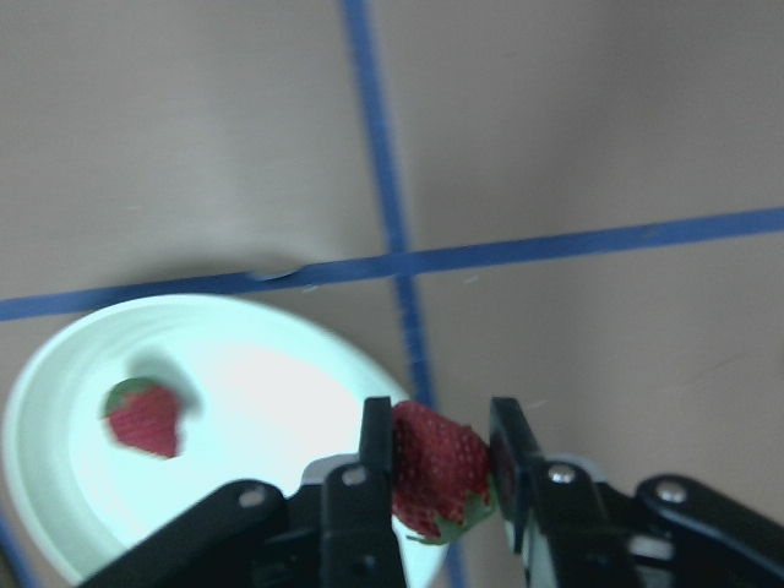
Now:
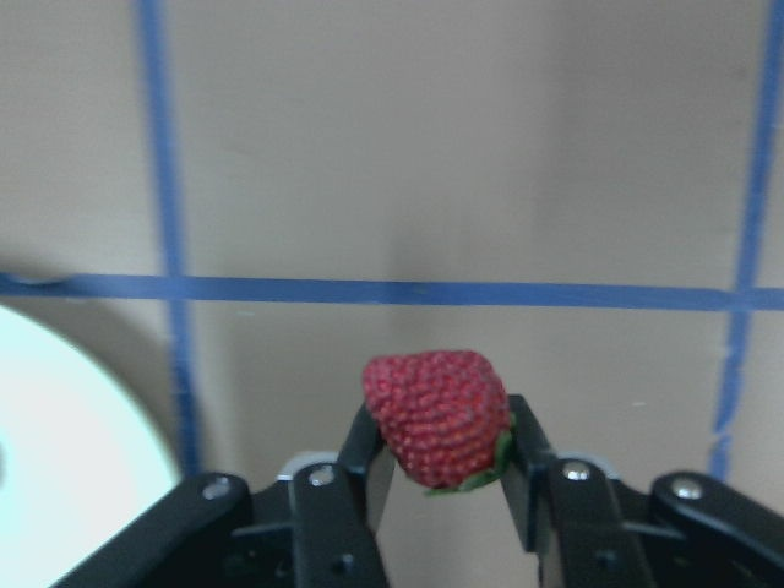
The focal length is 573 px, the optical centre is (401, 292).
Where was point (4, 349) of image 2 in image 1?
[259, 342]
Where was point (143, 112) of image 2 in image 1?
[354, 96]
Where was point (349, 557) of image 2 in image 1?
on the gripper
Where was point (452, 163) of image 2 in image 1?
[678, 93]
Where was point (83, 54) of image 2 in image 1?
[290, 49]
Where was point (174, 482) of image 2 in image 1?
hidden
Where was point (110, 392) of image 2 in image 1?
[366, 371]
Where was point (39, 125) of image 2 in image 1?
[258, 128]
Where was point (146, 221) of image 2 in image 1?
[367, 204]
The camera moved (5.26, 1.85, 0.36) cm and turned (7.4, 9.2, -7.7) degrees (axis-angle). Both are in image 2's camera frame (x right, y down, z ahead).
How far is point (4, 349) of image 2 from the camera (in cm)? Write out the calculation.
Same point in image 1: (259, 342)
Lens distortion: small
With the camera's turn undone = (259, 342) rotated by (-7.4, -9.2, 7.7) degrees = (142, 395)
Shift in x = 142 - 4 = 138 px
Pixels from centre = 142 - 401 = -259 px
Depth = (focal length * move right - pixels from centre * move ahead) / shift = (573 * 5.26 - (-259) * 0.36) / 138 = (3013.98 - (-93.24)) / 138 = 3107.22 / 138 = 22.5 cm
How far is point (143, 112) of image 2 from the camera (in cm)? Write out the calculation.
Same point in image 1: (354, 96)
Lens distortion: small
With the camera's turn undone = (354, 96) rotated by (-7.4, -9.2, 7.7) degrees = (285, 162)
Shift in x = 285 - 143 = 142 px
Pixels from centre = 285 - 401 = -116 px
Depth = (focal length * move right - pixels from centre * move ahead) / shift = (573 * 5.26 - (-116) * 0.36) / 142 = (3013.98 - (-41.76)) / 142 = 3055.74 / 142 = 21.5 cm
